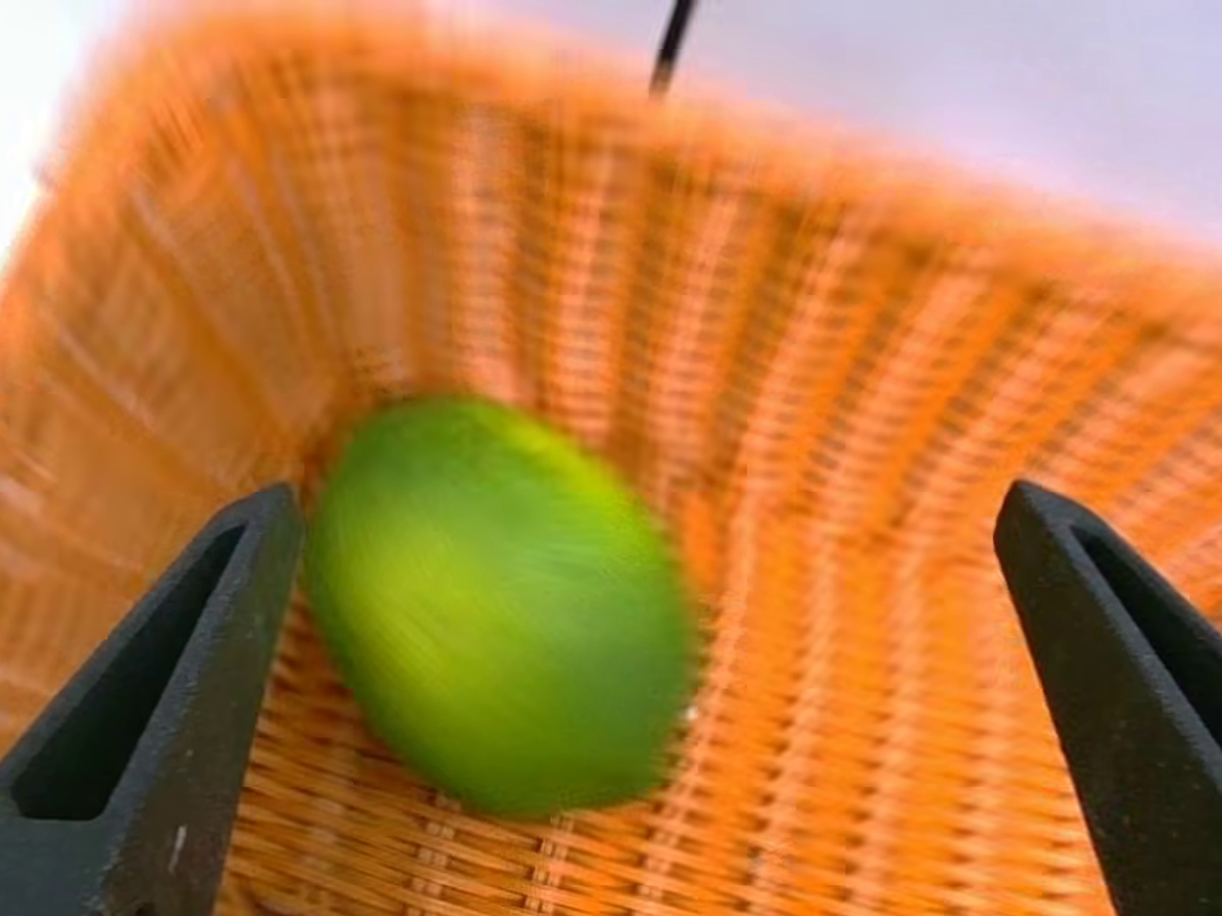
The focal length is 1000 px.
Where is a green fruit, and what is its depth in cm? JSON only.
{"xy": [492, 570], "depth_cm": 17.1}
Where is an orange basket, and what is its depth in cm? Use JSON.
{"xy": [375, 212], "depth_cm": 19.6}
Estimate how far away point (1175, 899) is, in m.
0.084
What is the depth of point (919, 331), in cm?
19.9
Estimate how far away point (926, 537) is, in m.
0.243
